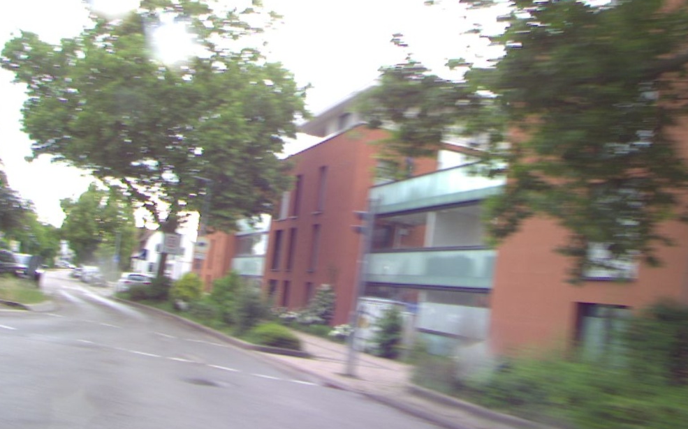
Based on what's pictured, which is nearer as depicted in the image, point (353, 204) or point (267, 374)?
point (267, 374)

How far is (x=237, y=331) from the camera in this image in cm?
1738

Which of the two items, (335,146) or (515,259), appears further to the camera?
(335,146)

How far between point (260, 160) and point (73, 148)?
29.0ft

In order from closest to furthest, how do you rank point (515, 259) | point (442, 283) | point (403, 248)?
point (515, 259) → point (442, 283) → point (403, 248)

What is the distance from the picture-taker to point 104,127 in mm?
26505

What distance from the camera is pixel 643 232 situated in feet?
40.1

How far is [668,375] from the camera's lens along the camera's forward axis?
23.2ft

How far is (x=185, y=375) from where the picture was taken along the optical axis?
936 cm

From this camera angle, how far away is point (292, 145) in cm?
2962

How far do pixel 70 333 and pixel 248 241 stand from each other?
40.6 m

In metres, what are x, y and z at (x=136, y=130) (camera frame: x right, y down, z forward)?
(-8.25, -3.17, 27.38)

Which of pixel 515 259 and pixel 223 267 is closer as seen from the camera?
pixel 515 259

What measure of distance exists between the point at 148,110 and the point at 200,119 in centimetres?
212

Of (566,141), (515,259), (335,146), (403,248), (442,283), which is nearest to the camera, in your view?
(566,141)

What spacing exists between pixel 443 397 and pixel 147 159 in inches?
1109

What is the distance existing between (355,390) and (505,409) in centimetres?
293

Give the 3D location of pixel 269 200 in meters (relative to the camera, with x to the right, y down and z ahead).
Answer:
(-3.66, -0.63, 33.50)

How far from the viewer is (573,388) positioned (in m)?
7.40

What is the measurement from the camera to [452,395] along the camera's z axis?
8.91 m

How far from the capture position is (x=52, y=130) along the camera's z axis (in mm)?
29120

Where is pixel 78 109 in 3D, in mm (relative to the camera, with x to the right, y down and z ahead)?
(-12109, -4574, 31327)

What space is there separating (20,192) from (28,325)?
1540 inches
